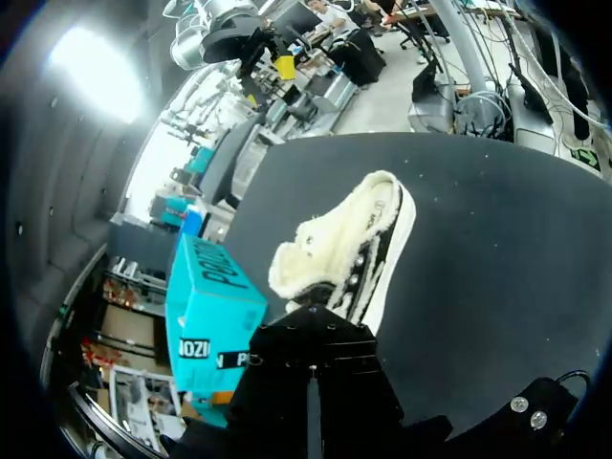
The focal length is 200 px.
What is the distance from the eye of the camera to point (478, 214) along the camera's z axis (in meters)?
0.172

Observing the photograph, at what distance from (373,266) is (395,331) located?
93 millimetres

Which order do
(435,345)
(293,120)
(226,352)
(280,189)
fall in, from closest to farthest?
(435,345) → (226,352) → (280,189) → (293,120)

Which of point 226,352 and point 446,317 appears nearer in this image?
point 446,317

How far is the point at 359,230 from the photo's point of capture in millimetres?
244

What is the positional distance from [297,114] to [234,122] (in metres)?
2.910

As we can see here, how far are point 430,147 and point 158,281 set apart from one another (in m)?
4.008

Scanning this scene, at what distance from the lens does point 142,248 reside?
1260mm

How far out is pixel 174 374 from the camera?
312 mm

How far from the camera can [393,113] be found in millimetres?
1294

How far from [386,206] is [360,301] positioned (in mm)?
117

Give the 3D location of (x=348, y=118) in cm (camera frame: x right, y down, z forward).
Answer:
(34.8, -111.8, 167.8)

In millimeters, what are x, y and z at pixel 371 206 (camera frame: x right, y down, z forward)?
(76, -37, 250)

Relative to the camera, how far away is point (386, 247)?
0.199 meters

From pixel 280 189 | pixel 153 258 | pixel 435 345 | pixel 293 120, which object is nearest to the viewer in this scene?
pixel 435 345

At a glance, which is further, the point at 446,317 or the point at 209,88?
the point at 209,88

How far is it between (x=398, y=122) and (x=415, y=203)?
1364mm

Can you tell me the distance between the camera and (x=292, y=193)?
17.99 inches

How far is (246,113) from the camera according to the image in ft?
11.956

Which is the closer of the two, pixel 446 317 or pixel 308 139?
pixel 446 317

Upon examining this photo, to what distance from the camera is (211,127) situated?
389.3cm

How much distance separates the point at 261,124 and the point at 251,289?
1.165 metres

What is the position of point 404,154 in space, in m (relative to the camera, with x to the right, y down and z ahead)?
(0.142, -0.125, 0.273)
